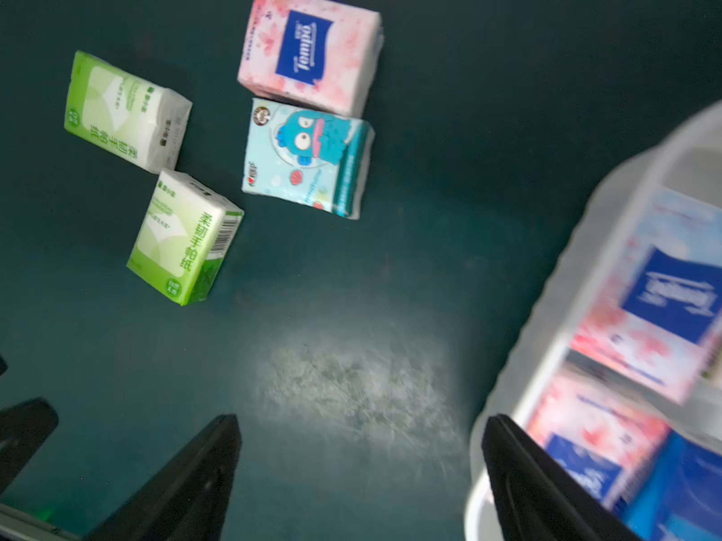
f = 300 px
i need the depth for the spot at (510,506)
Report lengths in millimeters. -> 88 mm
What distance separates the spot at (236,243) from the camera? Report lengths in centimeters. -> 22.9 cm
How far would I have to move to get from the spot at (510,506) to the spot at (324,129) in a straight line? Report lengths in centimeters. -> 18.1 cm
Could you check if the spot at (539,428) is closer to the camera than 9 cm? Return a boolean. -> false
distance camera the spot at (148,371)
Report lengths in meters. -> 0.252 m
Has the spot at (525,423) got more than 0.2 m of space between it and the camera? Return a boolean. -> false
